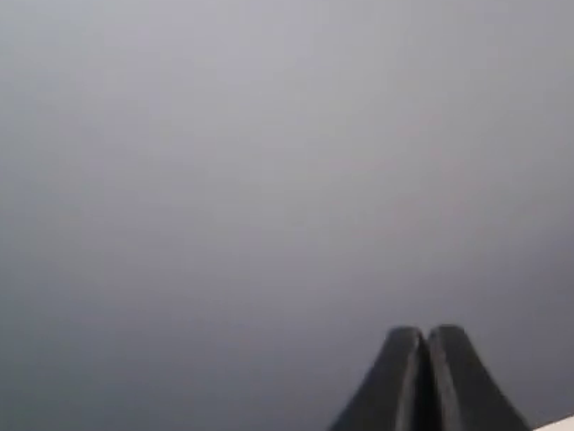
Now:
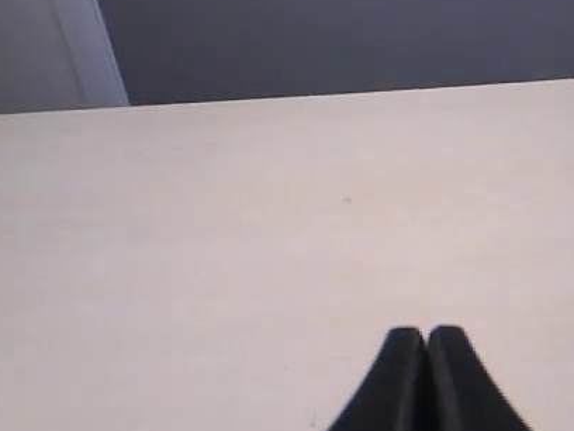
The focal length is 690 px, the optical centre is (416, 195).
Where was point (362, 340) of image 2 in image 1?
out of view
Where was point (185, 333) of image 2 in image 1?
out of view
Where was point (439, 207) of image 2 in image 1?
out of view
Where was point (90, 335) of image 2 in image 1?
out of view
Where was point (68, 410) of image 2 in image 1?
out of view
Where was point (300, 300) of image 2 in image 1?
out of view
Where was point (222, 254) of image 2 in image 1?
out of view
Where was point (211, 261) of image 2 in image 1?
out of view
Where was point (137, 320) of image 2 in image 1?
out of view
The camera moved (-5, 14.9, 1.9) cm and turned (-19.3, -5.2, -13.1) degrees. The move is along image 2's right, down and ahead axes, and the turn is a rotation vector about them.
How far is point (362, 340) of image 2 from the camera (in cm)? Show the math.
In image 1: out of view, so can't triangulate
Depth by eye: about 40.5 cm
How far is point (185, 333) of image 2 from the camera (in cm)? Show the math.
In image 1: out of view, so can't triangulate
Depth by eye: about 41.5 cm
